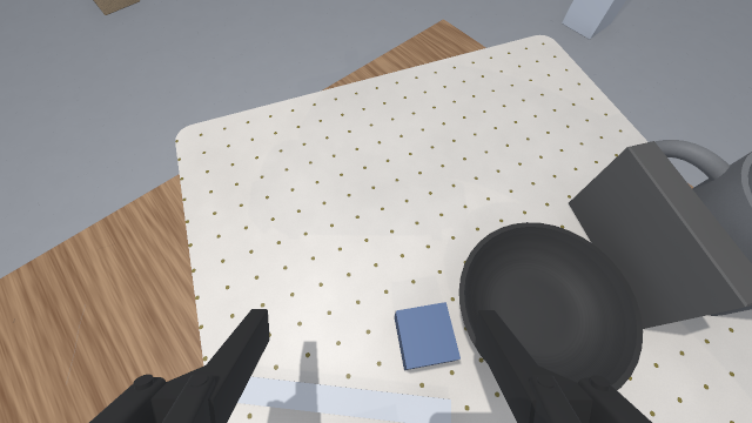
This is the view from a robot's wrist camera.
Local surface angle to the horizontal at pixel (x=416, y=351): 0 degrees
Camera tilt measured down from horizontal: 63 degrees
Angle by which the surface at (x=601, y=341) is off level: 43 degrees
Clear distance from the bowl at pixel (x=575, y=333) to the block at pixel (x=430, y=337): 0.007 m
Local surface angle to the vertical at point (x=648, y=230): 0 degrees
